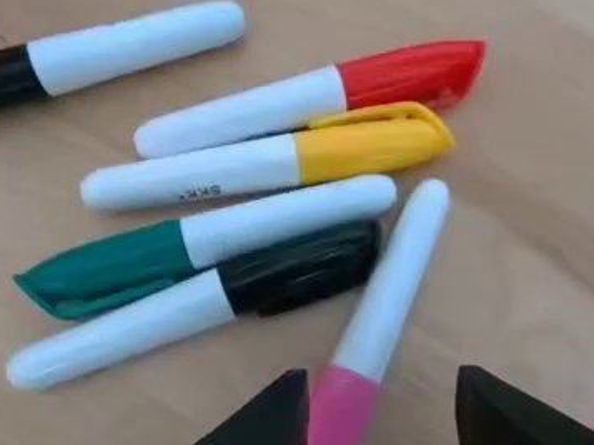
**Question:** my fingertips and the white barrel at (x=273, y=109): how far apart, in m?
**Answer:** ~0.071 meters

**Question:** Would the black cap at (x=280, y=277) remain out ahead of the end effector after it moves 0.04 meters forward? Yes or no?
**Answer:** no

**Question:** Which way should the end effector shift to line up with the green cap at (x=117, y=269), left or right?
**Answer:** left

**Question:** What advance is still needed to bring the fingertips level with the red cap at (x=425, y=74), in m?
**Answer:** ~0.048 meters

**Question:** how much do we translate the arm in the plane perpendicular to the gripper's axis to target the yellow cap at (x=380, y=137)
Measure in m.
**Answer:** right 0.002 meters, up 0.046 meters

